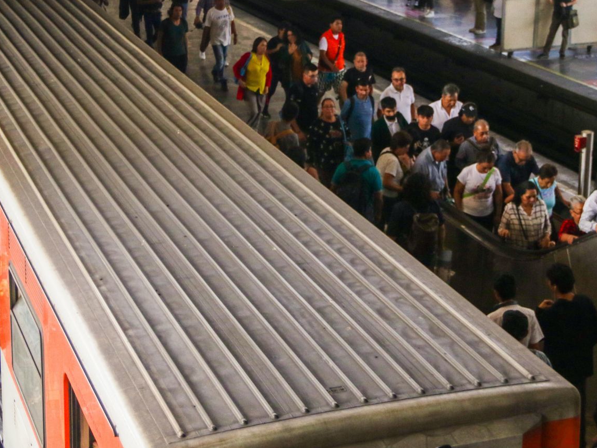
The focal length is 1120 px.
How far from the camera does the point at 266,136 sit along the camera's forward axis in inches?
425

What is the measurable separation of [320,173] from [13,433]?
4573 mm

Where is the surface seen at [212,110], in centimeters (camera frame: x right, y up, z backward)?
(-55, 73, -714)

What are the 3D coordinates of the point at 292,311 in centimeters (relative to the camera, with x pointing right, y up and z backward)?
(-2, -35, -455)

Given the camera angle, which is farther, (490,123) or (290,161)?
(490,123)

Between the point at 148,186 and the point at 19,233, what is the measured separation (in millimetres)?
765

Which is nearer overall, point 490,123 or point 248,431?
point 248,431

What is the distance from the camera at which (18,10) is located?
32.3ft

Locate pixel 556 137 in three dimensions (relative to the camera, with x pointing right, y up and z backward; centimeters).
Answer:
(396, 132, -1708)

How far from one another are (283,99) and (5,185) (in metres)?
10.8

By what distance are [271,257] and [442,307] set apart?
0.85 meters

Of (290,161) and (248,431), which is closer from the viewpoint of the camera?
(248,431)

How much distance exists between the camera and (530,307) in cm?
951

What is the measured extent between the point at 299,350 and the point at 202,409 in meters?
0.56

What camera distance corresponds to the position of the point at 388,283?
4822 mm

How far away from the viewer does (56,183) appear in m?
5.91

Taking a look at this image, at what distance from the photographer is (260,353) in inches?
165

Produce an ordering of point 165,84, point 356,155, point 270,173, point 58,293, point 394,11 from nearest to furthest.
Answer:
1. point 58,293
2. point 270,173
3. point 165,84
4. point 356,155
5. point 394,11

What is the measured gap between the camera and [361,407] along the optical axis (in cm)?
385

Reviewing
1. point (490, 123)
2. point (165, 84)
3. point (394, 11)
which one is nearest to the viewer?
point (165, 84)

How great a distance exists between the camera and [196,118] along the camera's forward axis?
698 centimetres

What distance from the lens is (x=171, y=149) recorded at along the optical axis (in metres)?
6.46

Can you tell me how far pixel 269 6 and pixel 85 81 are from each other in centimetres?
1874
